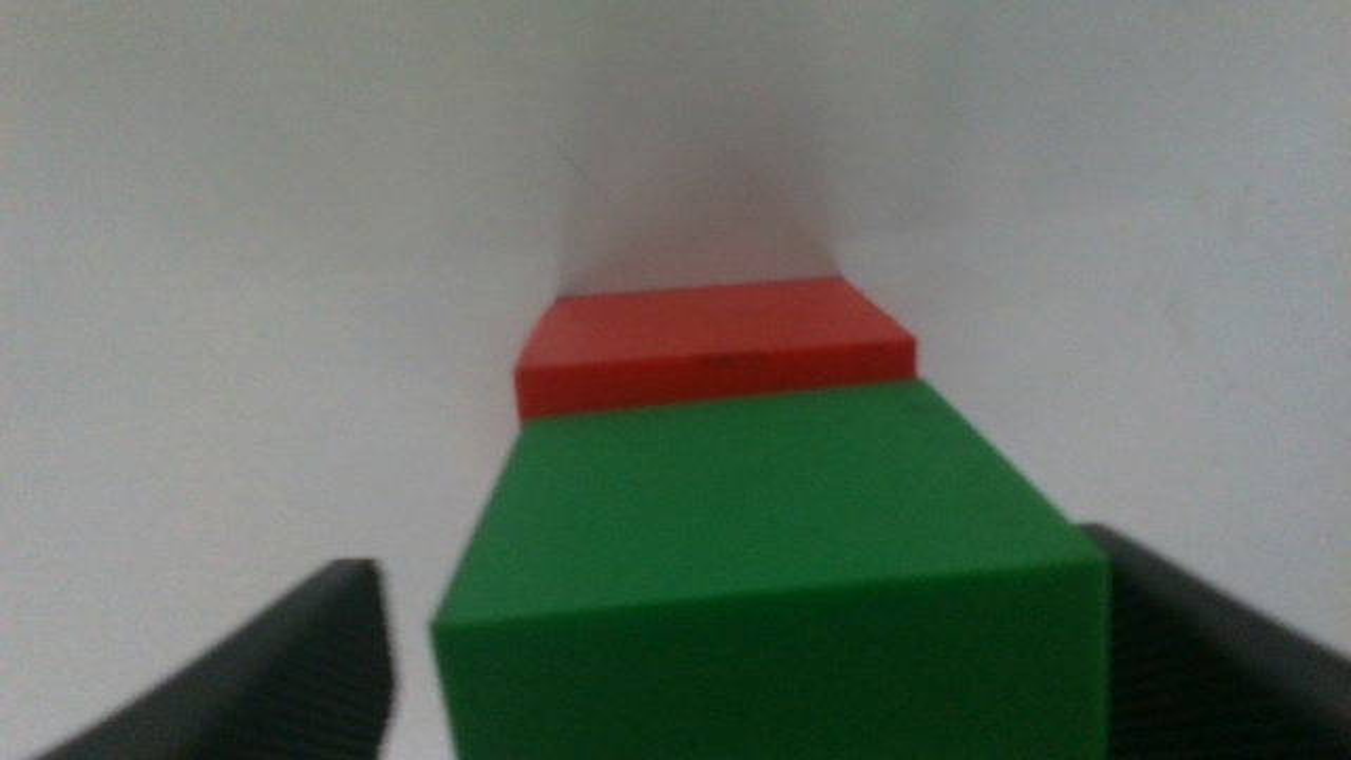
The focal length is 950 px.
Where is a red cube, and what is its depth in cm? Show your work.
Position in the image: (714, 347)
Edges: (519, 361), (894, 320)
Size in the image = √((894 - 519)² + (361 - 320)²) = 377 px
Real size ≈ 5.4 cm
Depth = focal length × real size / size in the image = 950 × 5.4 / 377 = 13.6 cm
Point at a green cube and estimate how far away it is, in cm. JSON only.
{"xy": [771, 560], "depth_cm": 8.7}
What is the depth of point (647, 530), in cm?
9.4
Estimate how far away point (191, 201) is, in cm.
15.8
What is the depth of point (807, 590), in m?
0.082
